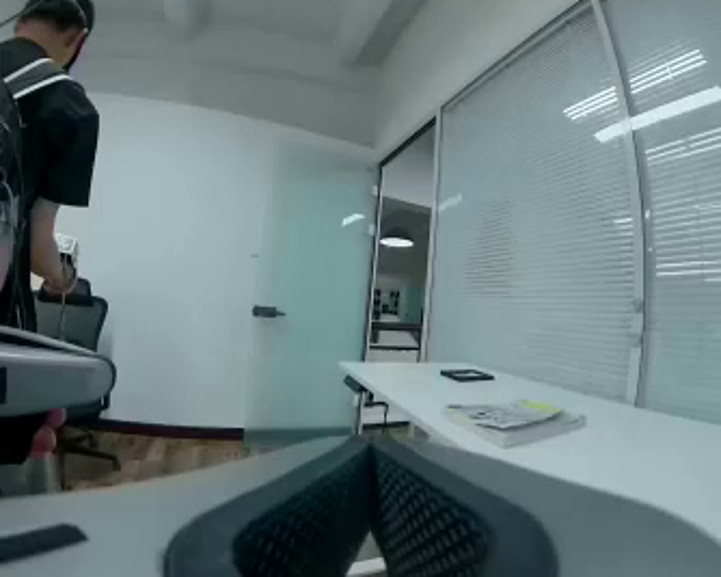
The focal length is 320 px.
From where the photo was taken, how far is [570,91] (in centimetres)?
95.9

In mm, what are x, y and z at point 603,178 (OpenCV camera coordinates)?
(773, -349, 857)

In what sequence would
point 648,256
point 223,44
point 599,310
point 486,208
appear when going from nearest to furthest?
point 648,256
point 599,310
point 486,208
point 223,44

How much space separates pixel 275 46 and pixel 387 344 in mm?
2740

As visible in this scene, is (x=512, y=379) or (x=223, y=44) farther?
(x=223, y=44)

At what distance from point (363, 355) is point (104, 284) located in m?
1.942

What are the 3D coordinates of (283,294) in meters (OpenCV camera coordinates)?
(-0.553, 0.047, 2.312)

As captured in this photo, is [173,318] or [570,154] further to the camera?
[173,318]

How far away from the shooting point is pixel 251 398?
2.207 m

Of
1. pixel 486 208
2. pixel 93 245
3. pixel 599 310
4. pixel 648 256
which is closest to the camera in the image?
pixel 648 256

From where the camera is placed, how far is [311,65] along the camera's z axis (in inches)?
95.89

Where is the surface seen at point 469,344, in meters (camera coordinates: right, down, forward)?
(0.486, 0.253, 1.398)

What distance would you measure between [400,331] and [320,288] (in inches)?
32.49

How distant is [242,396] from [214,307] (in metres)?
0.658

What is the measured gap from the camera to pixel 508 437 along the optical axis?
0.534 metres

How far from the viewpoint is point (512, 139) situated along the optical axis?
1247mm

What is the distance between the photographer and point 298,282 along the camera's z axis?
7.715ft

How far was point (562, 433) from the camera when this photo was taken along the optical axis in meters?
0.591

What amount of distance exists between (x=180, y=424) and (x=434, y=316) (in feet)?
6.163

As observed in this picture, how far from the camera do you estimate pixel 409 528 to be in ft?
0.277

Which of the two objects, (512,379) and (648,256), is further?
(512,379)

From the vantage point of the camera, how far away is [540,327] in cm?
105.9

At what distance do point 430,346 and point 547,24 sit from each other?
5.287 feet
